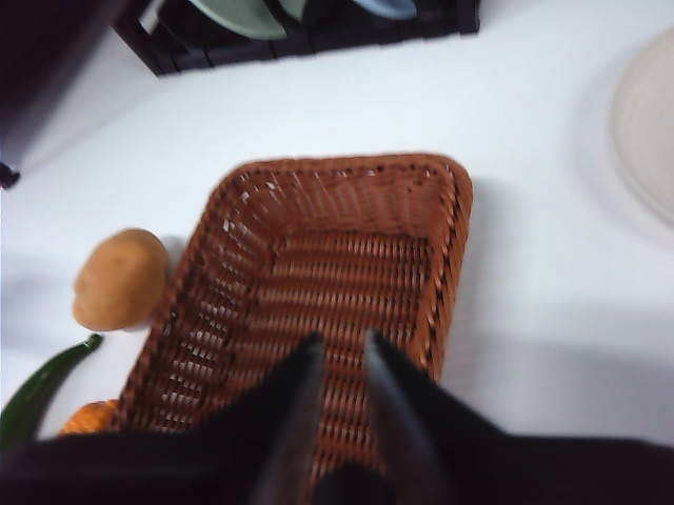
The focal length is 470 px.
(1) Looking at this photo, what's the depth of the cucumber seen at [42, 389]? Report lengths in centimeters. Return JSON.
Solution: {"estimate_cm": 40}
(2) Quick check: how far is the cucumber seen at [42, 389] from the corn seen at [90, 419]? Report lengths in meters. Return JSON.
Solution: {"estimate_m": 0.10}
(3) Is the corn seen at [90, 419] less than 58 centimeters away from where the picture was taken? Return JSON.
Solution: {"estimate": true}
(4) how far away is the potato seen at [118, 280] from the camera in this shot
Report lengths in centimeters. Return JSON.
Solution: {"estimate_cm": 36}
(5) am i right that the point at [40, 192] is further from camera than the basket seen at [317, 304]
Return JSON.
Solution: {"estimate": true}
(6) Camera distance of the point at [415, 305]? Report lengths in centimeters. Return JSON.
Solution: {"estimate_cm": 32}
